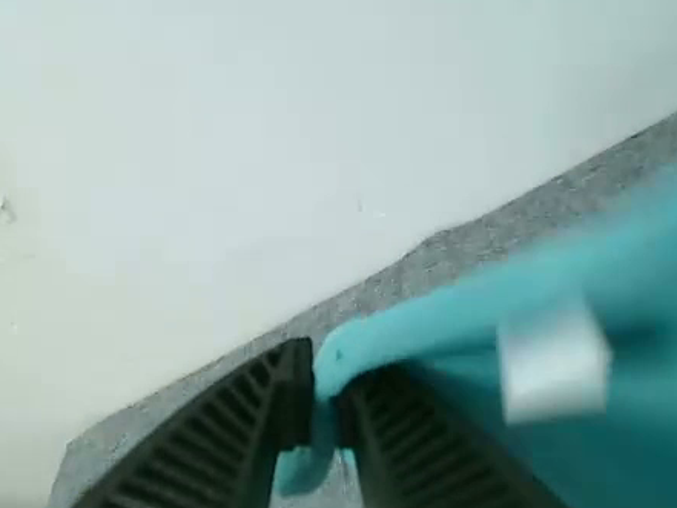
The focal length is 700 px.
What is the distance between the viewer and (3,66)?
0.991 feet

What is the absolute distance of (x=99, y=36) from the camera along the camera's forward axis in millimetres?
297

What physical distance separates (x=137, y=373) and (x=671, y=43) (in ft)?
1.244

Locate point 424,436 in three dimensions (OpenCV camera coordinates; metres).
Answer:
(0.013, 0.027, 0.103)

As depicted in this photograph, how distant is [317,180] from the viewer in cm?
38.3

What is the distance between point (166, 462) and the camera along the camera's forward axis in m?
0.097

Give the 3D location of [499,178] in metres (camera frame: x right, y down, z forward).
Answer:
(0.088, -0.041, 0.379)

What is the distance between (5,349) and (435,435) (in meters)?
0.412

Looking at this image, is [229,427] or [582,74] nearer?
[229,427]

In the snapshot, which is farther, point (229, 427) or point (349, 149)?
point (349, 149)

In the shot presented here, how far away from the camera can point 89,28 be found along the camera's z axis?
0.294 meters

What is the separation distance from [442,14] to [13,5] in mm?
183

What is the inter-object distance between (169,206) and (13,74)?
10.6cm

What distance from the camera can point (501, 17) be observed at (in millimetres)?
323

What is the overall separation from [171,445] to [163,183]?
28.7cm

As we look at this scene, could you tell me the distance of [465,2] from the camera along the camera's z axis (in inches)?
12.38

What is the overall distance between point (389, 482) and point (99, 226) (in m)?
0.321

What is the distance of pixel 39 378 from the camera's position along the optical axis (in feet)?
1.559

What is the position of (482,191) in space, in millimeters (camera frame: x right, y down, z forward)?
(80, -35, 384)

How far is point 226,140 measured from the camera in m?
0.356

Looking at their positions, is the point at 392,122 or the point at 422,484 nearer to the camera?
the point at 422,484
